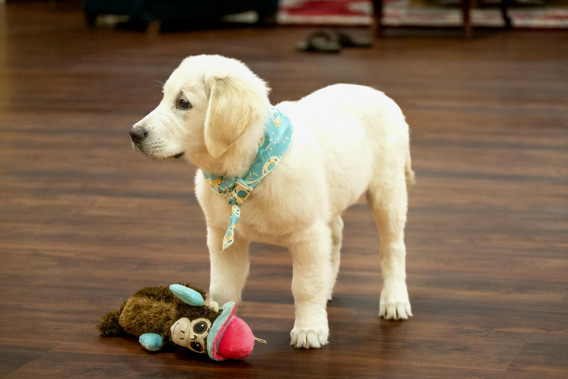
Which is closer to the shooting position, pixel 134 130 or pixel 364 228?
pixel 134 130

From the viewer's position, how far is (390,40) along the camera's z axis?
1581 centimetres

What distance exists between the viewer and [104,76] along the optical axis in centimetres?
1250

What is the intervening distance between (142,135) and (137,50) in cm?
1111

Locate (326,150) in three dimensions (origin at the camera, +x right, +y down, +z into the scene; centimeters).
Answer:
(13, -11, 432)

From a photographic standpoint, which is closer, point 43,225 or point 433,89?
point 43,225

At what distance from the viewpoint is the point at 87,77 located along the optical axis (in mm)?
12391

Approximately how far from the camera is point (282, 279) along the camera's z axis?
526cm

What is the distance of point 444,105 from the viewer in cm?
1045

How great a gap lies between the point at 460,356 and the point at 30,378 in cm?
121

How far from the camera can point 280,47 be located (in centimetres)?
1512

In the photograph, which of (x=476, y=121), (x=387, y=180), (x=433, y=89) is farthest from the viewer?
(x=433, y=89)

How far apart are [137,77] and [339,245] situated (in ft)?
24.8

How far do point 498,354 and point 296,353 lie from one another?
58cm

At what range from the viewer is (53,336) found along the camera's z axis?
439 cm

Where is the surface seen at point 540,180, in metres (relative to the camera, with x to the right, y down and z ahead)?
(1.28, -0.05, 7.30)

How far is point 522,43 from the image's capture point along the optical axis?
15258 millimetres

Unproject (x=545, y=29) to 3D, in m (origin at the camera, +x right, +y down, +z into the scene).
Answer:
(3.03, -1.86, 17.02)

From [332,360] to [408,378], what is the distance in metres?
0.28

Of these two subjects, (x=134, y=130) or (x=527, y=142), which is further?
(x=527, y=142)

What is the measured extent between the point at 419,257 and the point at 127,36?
37.2ft

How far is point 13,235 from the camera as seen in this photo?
19.6ft

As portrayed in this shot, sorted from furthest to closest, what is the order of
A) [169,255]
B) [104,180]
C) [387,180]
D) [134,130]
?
[104,180] > [169,255] > [387,180] > [134,130]
